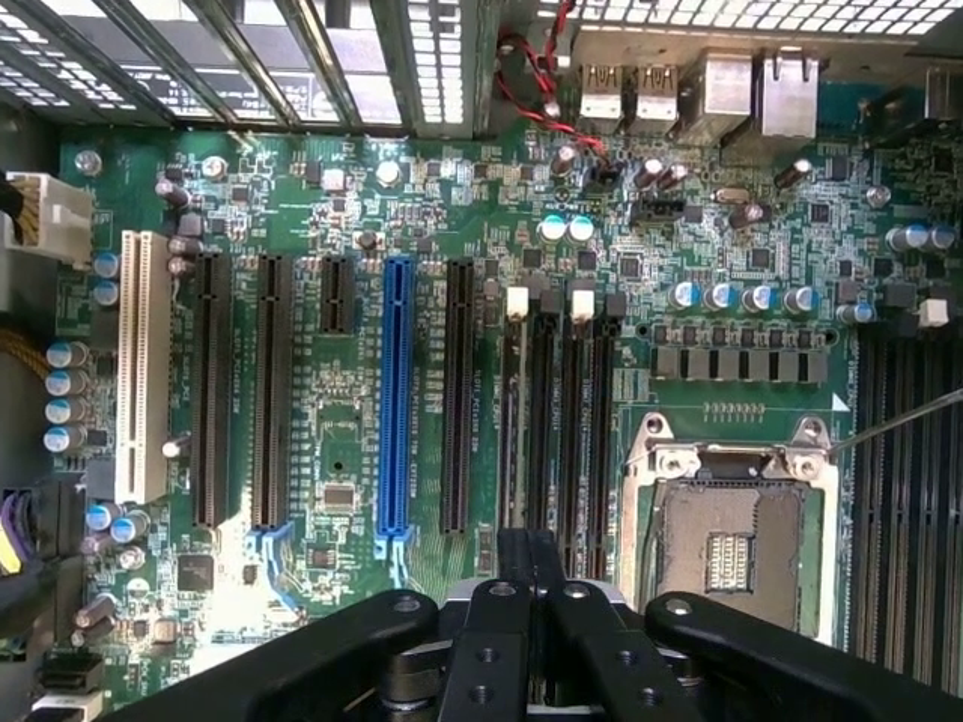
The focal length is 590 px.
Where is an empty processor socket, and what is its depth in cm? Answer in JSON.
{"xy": [730, 534], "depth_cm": 20.3}
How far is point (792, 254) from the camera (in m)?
0.20
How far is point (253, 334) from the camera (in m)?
0.20
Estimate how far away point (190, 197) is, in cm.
19.8
